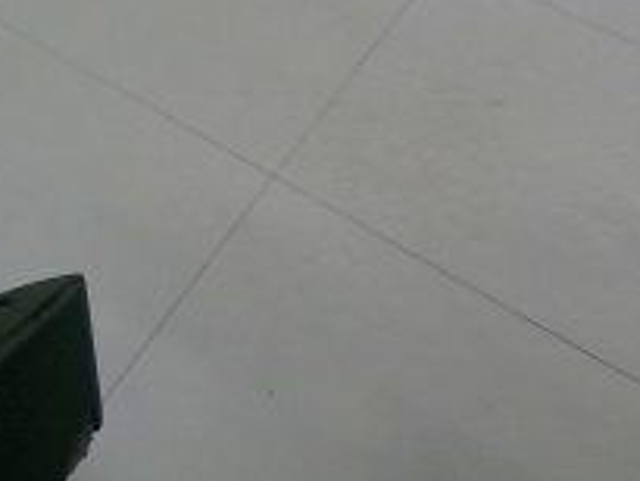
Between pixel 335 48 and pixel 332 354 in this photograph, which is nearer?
pixel 332 354

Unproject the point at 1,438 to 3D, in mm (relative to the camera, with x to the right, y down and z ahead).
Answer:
(-32, 20, 71)

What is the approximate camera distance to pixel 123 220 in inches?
7.60

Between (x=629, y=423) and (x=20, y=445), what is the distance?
13.7cm

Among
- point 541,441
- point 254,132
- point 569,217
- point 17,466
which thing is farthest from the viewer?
point 254,132

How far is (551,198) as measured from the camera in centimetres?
18.2

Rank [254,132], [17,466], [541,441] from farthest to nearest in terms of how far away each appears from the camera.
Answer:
[254,132] → [541,441] → [17,466]

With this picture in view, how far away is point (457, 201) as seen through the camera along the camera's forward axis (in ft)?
0.607

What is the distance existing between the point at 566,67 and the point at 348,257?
0.287 ft

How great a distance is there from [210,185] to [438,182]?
6.4 cm

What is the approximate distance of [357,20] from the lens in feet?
0.696

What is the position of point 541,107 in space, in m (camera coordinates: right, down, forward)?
(0.064, -0.038, 0.194)

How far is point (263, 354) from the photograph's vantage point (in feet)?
0.571

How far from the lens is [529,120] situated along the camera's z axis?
19.2 cm

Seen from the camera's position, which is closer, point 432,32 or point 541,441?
point 541,441

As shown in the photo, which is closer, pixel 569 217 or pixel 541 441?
pixel 541 441

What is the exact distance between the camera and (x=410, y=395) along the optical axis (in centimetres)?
16.6

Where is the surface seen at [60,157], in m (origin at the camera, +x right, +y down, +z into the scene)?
(-0.075, -0.024, 0.203)

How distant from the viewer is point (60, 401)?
8.3cm

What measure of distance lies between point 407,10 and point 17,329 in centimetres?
16.9

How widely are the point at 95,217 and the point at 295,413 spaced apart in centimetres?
8.0

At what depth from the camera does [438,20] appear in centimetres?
20.9
